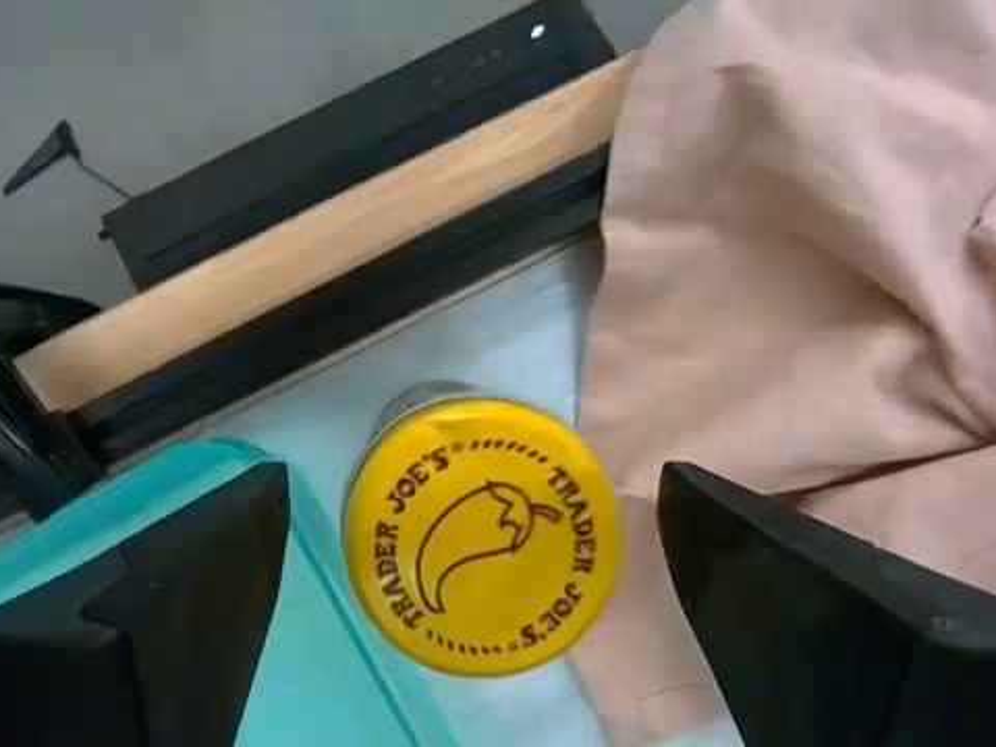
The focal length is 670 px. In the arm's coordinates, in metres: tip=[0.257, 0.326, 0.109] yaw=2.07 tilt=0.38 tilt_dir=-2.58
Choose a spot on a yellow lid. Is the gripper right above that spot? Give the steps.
Yellow lid: at (482, 542)
Going straight down, the gripper lands at: (482, 496)
Error right in the picture: about 0.001 m
Error up in the picture: about -0.007 m
Picture right, in the arm's axes = (cos(yaw), sin(yaw)) = (cos(2.07), sin(2.07)) = (-0.479, 0.878)
Picture up, in the arm's axes = (-sin(yaw), cos(yaw)) = (-0.878, -0.479)
Move = error right * picture right + error up * picture up = 0.001 * (-0.479, 0.878) + (-0.007) * (-0.878, -0.479) = (0.006, 0.004) m
Target = tip + move = (0.257, 0.326) + (0.006, 0.004) = (0.263, 0.330) m
Distance to move = sqrt(0.006^2 + 0.004^2) = 0.007 m
Lined up (within 0.02 m)? 0.007 < 0.02, so yes
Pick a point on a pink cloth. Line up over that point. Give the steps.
Pink cloth: at (831, 270)
Going straight down, the gripper lands at: (482, 496)
Error right in the picture: about 0.110 m
Error up in the picture: about 0.055 m
Picture right, in the arm's axes = (cos(yaw), sin(yaw)) = (cos(2.07), sin(2.07)) = (-0.479, 0.878)
Picture up, in the arm's axes = (-sin(yaw), cos(yaw)) = (-0.878, -0.479)
Move = error right * picture right + error up * picture up = 0.110 * (-0.479, 0.878) + 0.055 * (-0.878, -0.479) = (-0.101, 0.070) m
Target = tip + move = (0.257, 0.326) + (-0.101, 0.070) = (0.156, 0.396) m
Distance to move = sqrt((-0.101)^2 + 0.070^2) = 0.123 m
Already lined up (within 0.02 m)? 0.123 >= 0.02, so no
